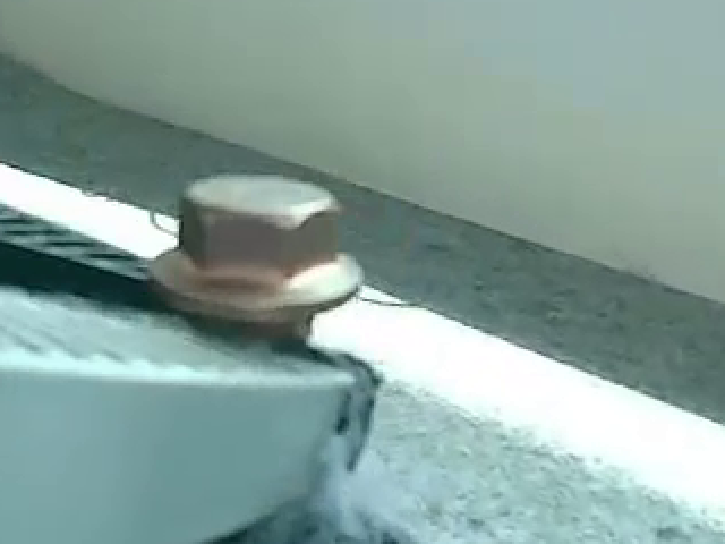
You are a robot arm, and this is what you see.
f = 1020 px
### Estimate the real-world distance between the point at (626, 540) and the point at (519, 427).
Around 6.5 cm, point to point.

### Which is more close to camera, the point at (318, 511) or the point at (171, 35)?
It's the point at (318, 511).

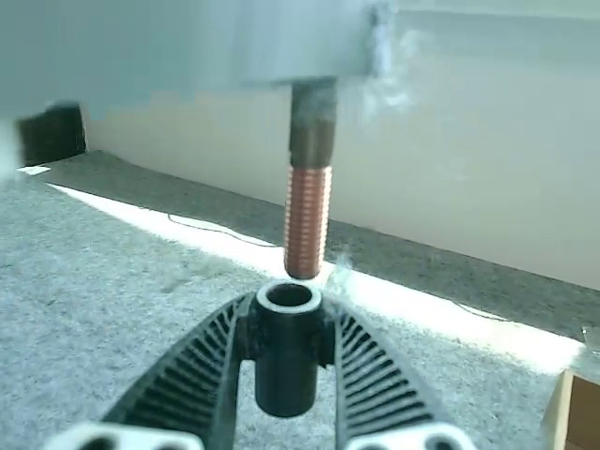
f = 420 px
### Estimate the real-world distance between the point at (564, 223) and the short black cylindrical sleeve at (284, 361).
Around 40.3 cm, point to point.

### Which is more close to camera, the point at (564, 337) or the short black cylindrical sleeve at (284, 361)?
It's the short black cylindrical sleeve at (284, 361).

